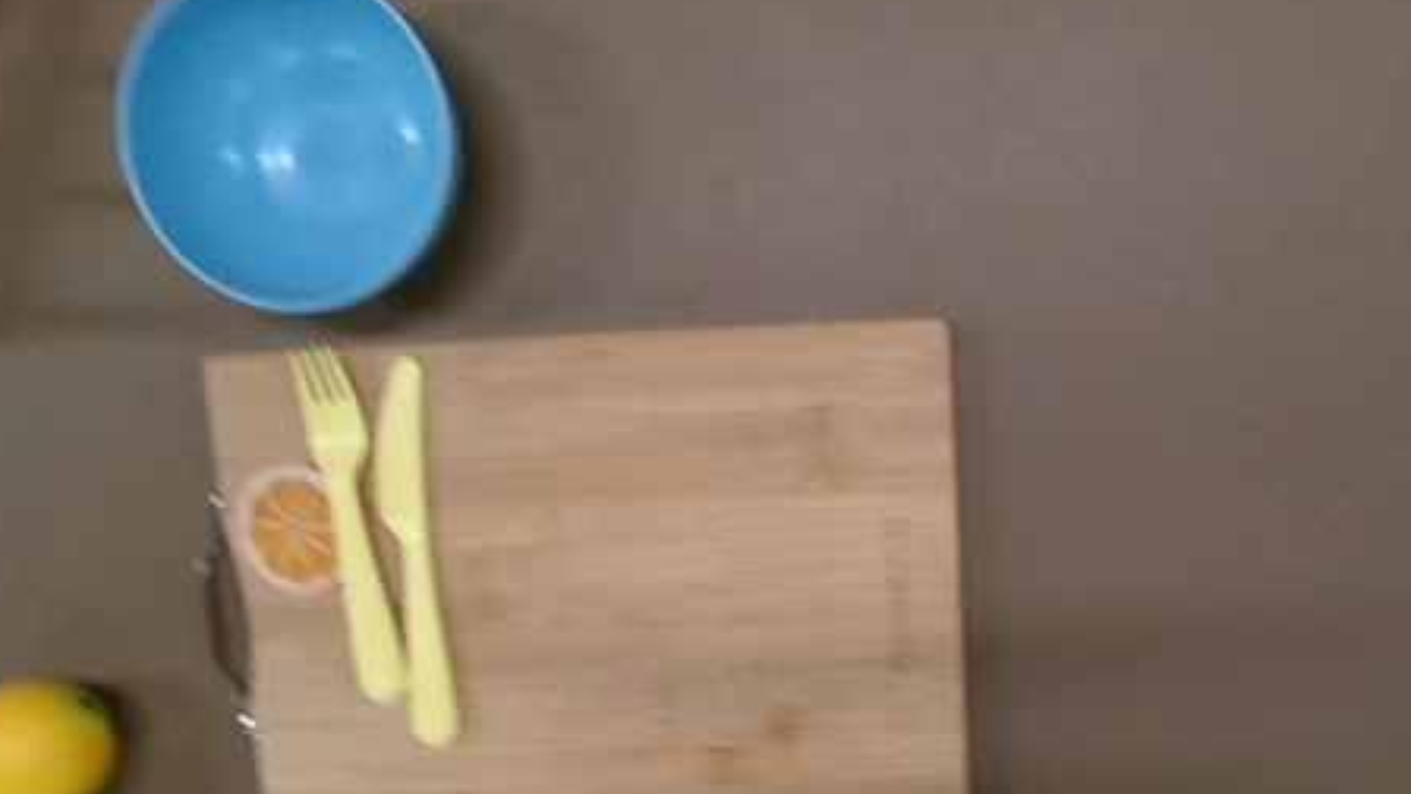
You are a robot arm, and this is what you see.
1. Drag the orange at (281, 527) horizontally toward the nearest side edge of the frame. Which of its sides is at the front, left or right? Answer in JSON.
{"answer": "left"}
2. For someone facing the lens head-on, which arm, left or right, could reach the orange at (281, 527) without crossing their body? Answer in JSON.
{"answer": "right"}
